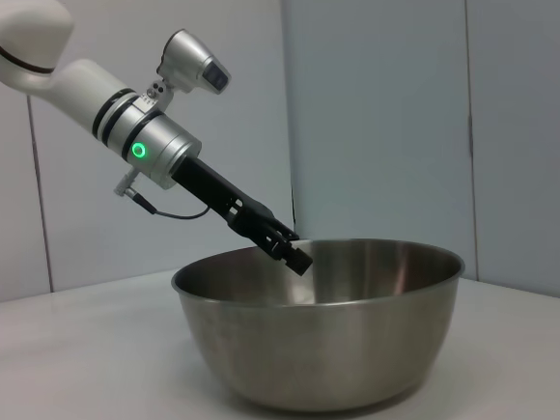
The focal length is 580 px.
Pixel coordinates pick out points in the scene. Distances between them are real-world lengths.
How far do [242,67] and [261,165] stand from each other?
162mm

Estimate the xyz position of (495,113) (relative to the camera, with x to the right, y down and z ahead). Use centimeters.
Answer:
(24.1, -10.8, 65.4)

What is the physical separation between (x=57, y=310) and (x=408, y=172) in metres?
0.48

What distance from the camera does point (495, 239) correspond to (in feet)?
2.23

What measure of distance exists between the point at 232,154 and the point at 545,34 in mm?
501

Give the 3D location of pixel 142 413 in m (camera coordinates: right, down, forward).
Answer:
(-0.098, 0.146, 0.425)

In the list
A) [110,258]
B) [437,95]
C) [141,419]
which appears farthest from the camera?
[110,258]

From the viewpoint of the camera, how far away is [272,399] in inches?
15.21

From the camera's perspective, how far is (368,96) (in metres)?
0.82

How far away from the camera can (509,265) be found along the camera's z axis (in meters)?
0.67

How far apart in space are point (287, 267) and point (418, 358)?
191 mm

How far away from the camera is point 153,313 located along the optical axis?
684 millimetres

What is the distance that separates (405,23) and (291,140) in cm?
31.1

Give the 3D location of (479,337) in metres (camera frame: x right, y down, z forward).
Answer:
(0.178, 0.114, 0.525)

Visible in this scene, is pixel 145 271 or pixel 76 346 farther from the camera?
pixel 145 271

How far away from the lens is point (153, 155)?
1.663 feet

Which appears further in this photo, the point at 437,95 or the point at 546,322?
the point at 437,95

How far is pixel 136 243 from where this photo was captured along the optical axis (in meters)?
0.88

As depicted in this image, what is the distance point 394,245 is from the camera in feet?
1.70

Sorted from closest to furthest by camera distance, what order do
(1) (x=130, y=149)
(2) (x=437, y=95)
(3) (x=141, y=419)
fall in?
(3) (x=141, y=419), (1) (x=130, y=149), (2) (x=437, y=95)

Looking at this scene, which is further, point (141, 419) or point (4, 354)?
point (4, 354)

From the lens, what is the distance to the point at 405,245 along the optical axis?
1.663 ft

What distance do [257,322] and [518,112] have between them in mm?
422
